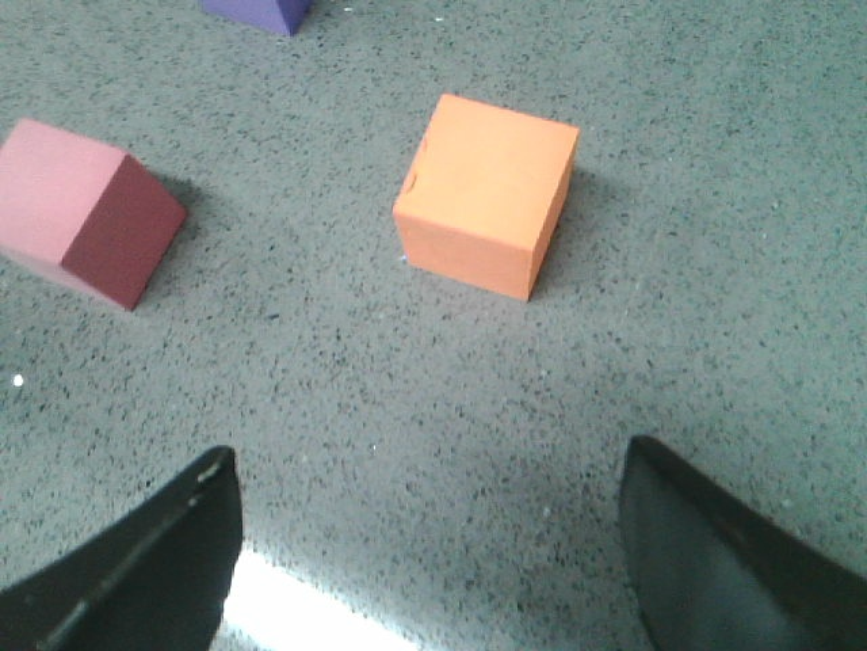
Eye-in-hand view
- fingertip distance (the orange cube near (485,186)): 17.8 centimeters
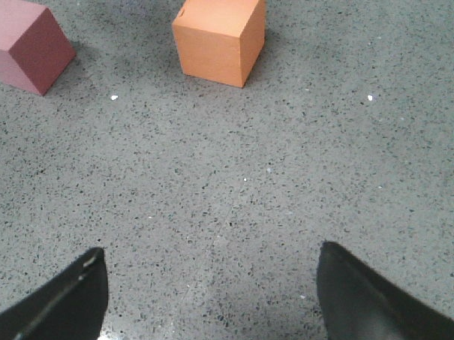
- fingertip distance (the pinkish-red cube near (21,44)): 30.6 centimeters
